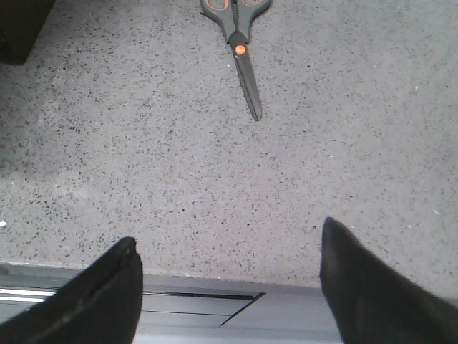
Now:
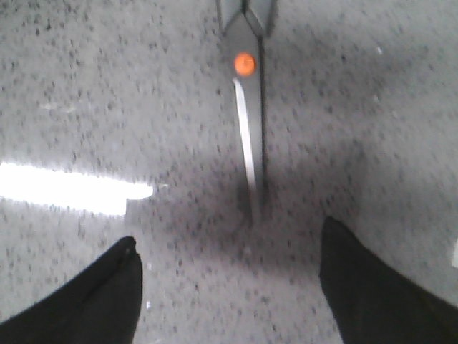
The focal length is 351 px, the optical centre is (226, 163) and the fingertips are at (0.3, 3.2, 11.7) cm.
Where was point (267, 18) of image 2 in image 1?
[248, 32]
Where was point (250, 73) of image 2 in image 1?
[244, 53]
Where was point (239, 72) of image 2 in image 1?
[237, 53]
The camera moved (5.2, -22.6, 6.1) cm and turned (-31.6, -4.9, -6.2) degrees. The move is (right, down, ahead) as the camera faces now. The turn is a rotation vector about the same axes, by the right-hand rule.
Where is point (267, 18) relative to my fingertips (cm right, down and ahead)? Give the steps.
Same point in image 1: (248, 32)
Lens distortion: small
Corrected for the turn = (248, 32) rotated by (31.6, 4.9, 6.2) degrees = (335, -284)
Disparity in y = -284 - 18 = -302 px
Pixels from centre = -284 - 163 = -447 px
Depth = (focal length × move down - pixels from centre × move ahead) / disparity = (351 × (-22.6) - (-447) × 6.1) / (-302) = (-7932.6 - (-2726.7)) / (-302) = -5205.9 / (-302) = 17.2 cm
Right of the camera = (x - centre x) × depth / focal length = (267 - 226) × 17.2 / 351 = 2.0 cm
Down from the camera = (y - centre y) × depth / focal length = (18 - 163) × 17.2 / 351 = -7.1 cm
Offset = (right, down, depth) - fingertips = (2.0, -7.1, 17.2) - (0.3, 3.2, 11.7) = (1.7, -10.3, 5.5) cm
Would closing now pinch that exact spot? no
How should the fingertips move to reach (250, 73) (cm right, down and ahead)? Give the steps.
Same point in image 1: (244, 53)
Lens distortion: small
Corrected for the turn = (244, 53) rotated by (31.6, 4.9, 6.2) degrees = (322, -237)
Disparity in y = -237 - 73 = -310 px
Pixels from centre = -237 - 163 = -400 px
Depth = (focal length × move down - pixels from centre × move ahead) / disparity = (351 × (-22.6) - (-400) × 6.1) / (-310) = (-7932.6 - (-2440)) / (-310) = -5492.6 / (-310) = 17.7 cm
Right of the camera = (x - centre x) × depth / focal length = (250 - 226) × 17.7 / 351 = 1.2 cm
Down from the camera = (y - centre y) × depth / focal length = (73 - 163) × 17.7 / 351 = -4.5 cm
Offset = (right, down, depth) - fingertips = (1.2, -4.5, 17.7) - (0.3, 3.2, 11.7) = (0.9, -7.7, 6.0) cm
Would closing now pinch that exact spot? no
